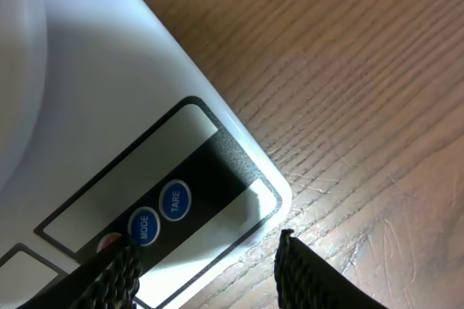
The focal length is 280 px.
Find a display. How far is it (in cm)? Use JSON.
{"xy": [127, 175], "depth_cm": 9.0}
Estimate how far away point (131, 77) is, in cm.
8.3
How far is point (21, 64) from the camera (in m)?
0.068
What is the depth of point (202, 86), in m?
0.088
